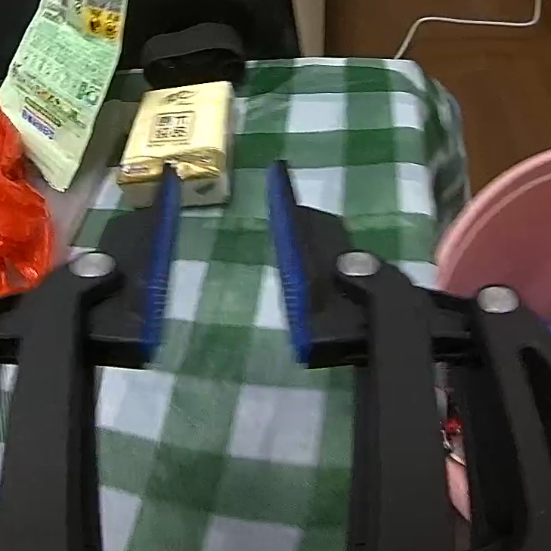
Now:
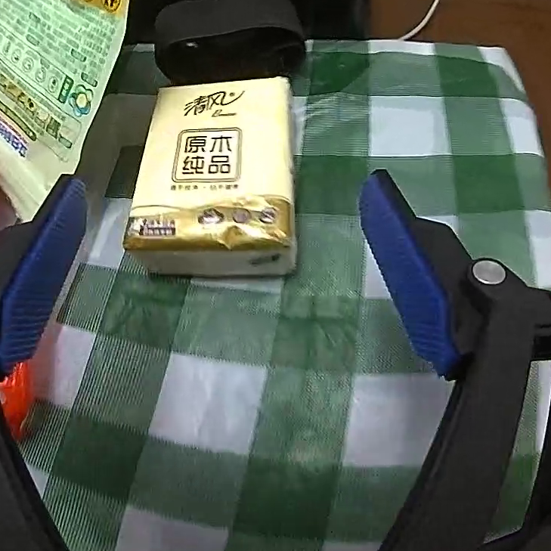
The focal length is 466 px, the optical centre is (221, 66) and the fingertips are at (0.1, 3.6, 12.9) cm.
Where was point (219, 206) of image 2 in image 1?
[177, 154]
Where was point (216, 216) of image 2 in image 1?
[175, 160]
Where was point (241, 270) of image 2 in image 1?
[192, 201]
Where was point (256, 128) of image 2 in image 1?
[204, 111]
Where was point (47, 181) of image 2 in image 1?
[69, 153]
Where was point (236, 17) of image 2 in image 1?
[197, 43]
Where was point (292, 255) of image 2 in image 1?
[223, 185]
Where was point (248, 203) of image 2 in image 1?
[195, 152]
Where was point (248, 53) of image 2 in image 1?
[205, 68]
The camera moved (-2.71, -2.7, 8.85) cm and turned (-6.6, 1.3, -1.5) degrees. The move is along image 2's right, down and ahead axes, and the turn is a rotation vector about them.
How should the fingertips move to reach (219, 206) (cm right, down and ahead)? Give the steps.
In image 1: (177, 154)
Lens distortion: small
Corrected for the turn = (177, 154) rotated by (6.6, -1.3, 1.5) degrees = (165, 98)
Disparity in y = 98 - 206 = -108 px
Pixels from centre = 98 - 66 = 32 px
Depth = (focal length × move down - pixels from centre × move ahead) / disparity = (466 × (-2.7) - 32 × 8.85) / (-108) = (-1258.2 - 283.2) / (-108) = -1541.4 / (-108) = 14.3 cm
Right of the camera = (x - centre x) × depth / focal length = (219 - 221) × 14.3 / 466 = -0.1 cm
Down from the camera = (y - centre y) × depth / focal length = (206 - 66) × 14.3 / 466 = 4.3 cm
Offset = (right, down, depth) - fingertips = (-0.1, 4.3, 14.3) - (0.1, 3.6, 12.9) = (-0.2, 0.7, 1.4) cm
Would closing now pinch that exact spot? maybe
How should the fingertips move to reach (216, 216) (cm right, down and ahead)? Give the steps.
In image 1: (175, 160)
Lens distortion: small
Corrected for the turn = (175, 160) rotated by (6.6, -1.3, 1.5) degrees = (163, 104)
Disparity in y = 104 - 216 = -112 px
Pixels from centre = 104 - 66 = 38 px
Depth = (focal length × move down - pixels from centre × move ahead) / disparity = (466 × (-2.7) - 38 × 8.85) / (-112) = (-1258.2 - 336.3) / (-112) = -1594.5 / (-112) = 14.2 cm
Right of the camera ≈ -0.2 cm
Down from the camera ≈ 4.8 cm
Offset = (right, down, depth) - fingertips = (-0.2, 4.8, 14.2) - (0.1, 3.6, 12.9) = (-0.3, 1.2, 1.3) cm
Would closing now pinch that exact spot? maybe
